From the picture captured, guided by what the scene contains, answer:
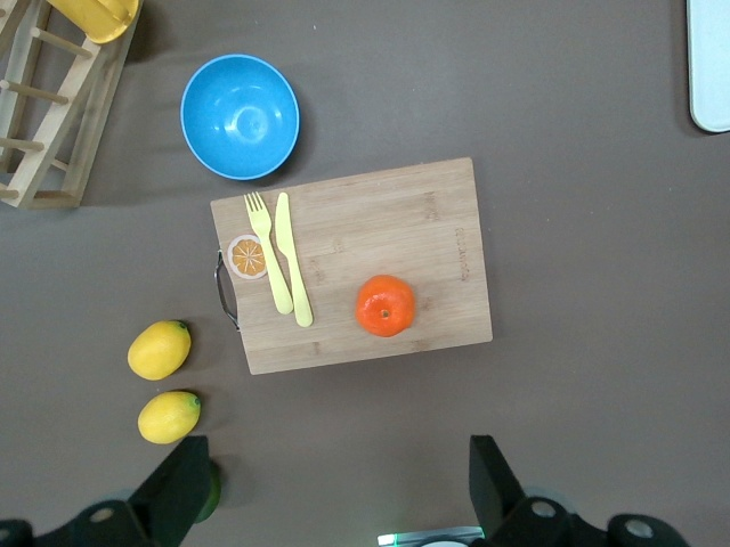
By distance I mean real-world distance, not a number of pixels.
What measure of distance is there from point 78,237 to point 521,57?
0.602 metres

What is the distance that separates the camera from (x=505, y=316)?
0.579 meters

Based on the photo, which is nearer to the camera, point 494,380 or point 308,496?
point 494,380

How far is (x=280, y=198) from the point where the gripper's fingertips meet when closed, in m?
0.424

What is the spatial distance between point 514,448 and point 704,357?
0.278 m

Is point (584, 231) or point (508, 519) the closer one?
point (508, 519)

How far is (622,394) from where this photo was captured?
1.956ft

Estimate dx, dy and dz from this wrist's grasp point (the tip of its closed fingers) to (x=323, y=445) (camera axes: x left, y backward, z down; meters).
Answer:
(0.054, -0.463, 0.175)

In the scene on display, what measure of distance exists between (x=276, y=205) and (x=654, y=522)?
1.652ft

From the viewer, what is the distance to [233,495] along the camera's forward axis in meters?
0.650

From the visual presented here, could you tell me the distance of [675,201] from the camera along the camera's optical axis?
54.2 centimetres

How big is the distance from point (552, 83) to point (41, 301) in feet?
2.354

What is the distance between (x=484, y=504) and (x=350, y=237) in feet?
1.449

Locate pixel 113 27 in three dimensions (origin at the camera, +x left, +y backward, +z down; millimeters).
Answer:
(268, -460, -263)

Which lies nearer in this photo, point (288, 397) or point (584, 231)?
point (584, 231)

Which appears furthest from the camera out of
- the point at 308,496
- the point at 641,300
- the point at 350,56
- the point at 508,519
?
the point at 308,496

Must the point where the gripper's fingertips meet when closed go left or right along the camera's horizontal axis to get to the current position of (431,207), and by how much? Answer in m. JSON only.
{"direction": "right", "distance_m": 0.087}

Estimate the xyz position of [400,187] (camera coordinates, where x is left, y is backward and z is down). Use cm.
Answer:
(-3.9, -53.8, -11.1)

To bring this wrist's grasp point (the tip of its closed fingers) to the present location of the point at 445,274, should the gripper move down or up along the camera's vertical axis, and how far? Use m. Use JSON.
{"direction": "up", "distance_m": 0.068}

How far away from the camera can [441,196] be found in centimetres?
53.8

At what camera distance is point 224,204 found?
54.9 centimetres

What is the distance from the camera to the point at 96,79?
1.714 feet

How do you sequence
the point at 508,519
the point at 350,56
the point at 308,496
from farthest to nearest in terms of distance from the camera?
the point at 308,496 > the point at 350,56 > the point at 508,519

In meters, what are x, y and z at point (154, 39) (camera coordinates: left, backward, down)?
(0.256, -0.524, -0.286)

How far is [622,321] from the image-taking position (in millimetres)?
576

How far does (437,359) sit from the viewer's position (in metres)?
0.595

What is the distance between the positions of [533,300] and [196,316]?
1.464 ft
